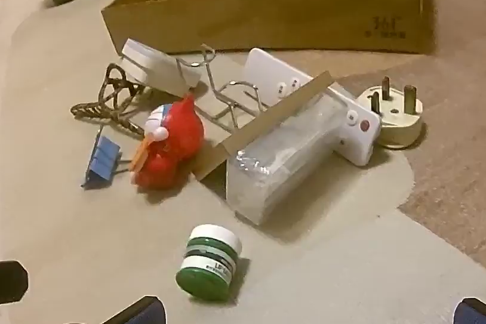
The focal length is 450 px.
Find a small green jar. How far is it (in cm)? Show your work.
Pixel: (206, 275)
Edge pixels: (199, 298), (218, 225)
Apparent span = sqrt((218 - 199)^2 + (298 - 225)^2) = 75 px
Real span: about 4.2 cm
Distance = focal length * real span / apparent span = 450 * 4.2 / 75 = 25.2 cm
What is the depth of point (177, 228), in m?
0.287
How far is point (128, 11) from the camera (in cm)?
41.3
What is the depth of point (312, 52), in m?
0.411
